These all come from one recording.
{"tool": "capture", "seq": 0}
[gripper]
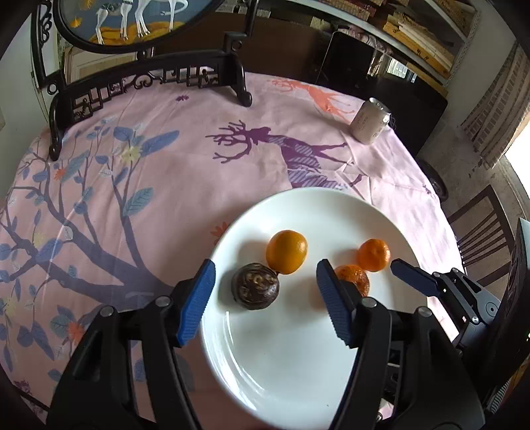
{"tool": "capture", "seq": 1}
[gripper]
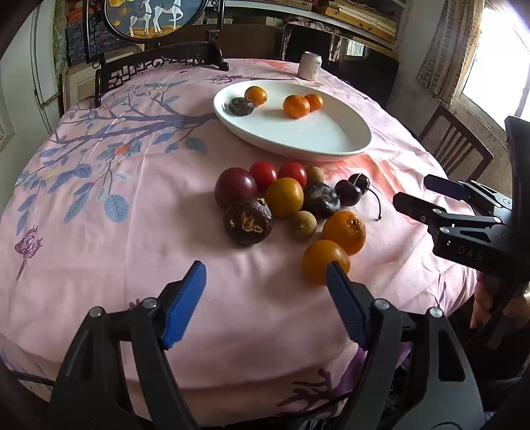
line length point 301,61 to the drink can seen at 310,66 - 3.4 cm
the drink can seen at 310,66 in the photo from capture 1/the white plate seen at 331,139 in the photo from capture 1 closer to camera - The white plate
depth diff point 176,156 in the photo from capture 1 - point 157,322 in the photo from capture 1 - 16.3 cm
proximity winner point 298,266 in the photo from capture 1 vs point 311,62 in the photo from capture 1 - Point 298,266 in the photo from capture 1
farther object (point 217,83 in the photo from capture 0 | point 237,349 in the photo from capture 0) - Point 217,83 in the photo from capture 0
